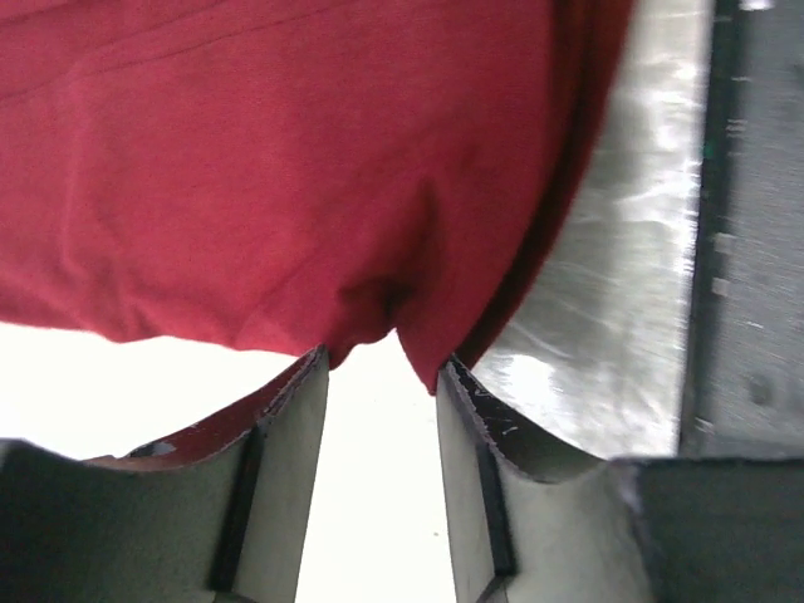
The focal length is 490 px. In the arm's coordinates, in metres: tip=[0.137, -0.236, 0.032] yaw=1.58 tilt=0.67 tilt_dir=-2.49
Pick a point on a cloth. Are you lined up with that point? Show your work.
Cloth: pixel (244, 175)
Spot straight below the gripper: (405, 341)
Offset right in the picture ~ -0.064 m
Offset up in the picture ~ 0.051 m
Picture right, in the arm's axes = (cos(yaw), sin(yaw)) = (cos(1.58), sin(1.58)) = (-0.009, 1.000)
Picture up, in the arm's axes = (-sin(yaw), cos(yaw)) = (-1.000, -0.009)
Move = offset right * picture right + offset up * picture up = -0.064 * (-0.009, 1.000) + 0.051 * (-1.000, -0.009) = (-0.050, -0.064) m
Goal = tip + move = (0.137, -0.236) + (-0.050, -0.064) = (0.087, -0.300) m
Distance to move = sqrt((-0.050)**2 + (-0.064)**2) = 0.081 m
Lined up (within 0.02 m)? 0.081 >= 0.02, so no
